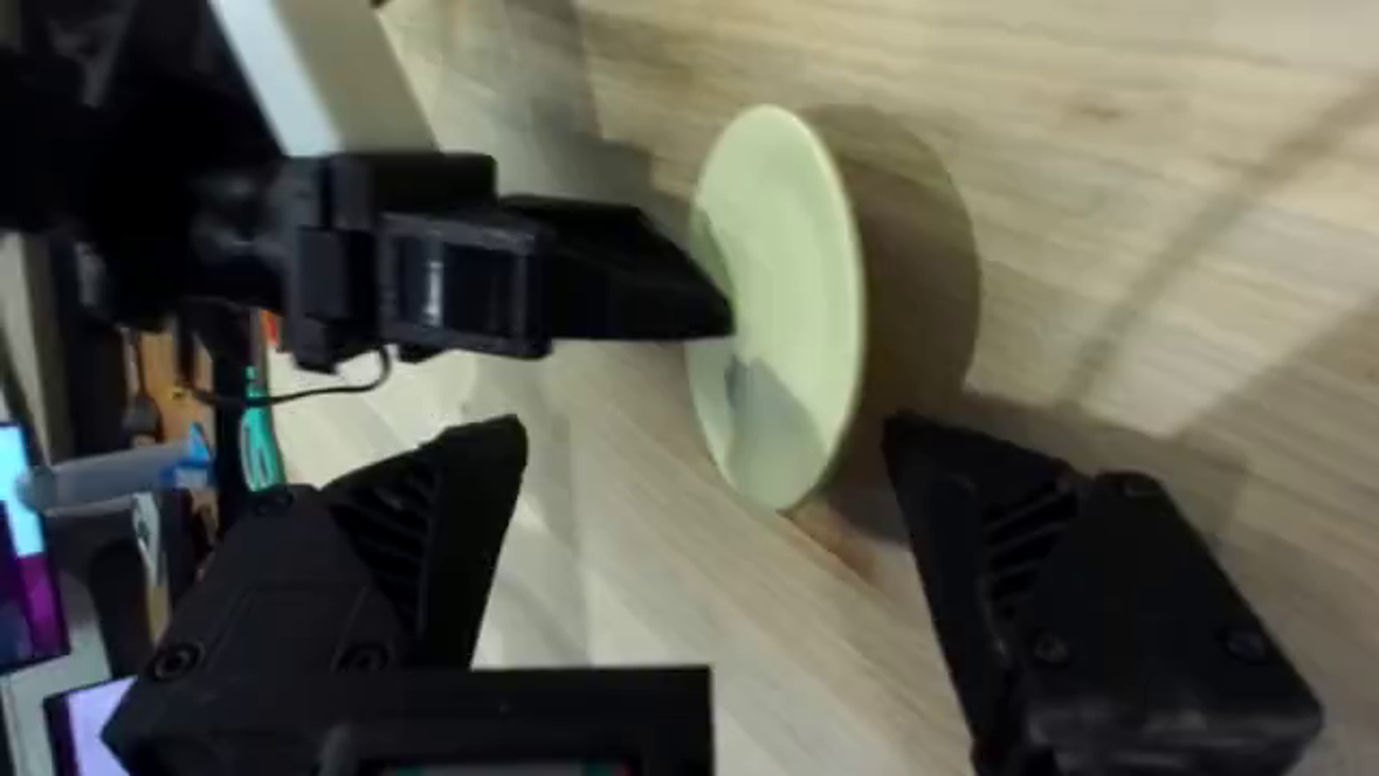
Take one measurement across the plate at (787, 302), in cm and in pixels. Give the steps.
True size: about 11.0 cm
Opposite edges: (768, 507), (786, 111)
Apparent size = sqrt((786 - 768)^2 + (507 - 111)^2) = 396 px
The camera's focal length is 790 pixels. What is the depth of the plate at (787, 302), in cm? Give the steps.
Depth = focal length * true size / apparent size = 790 * 11.0 / 396 = 21.9 cm
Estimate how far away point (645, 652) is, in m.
0.34
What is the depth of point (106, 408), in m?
1.93
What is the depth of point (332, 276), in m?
0.23
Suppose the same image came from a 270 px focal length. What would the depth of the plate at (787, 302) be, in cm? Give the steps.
Depth = focal length * true size / apparent size = 270 * 11.0 / 396 = 7.5 cm
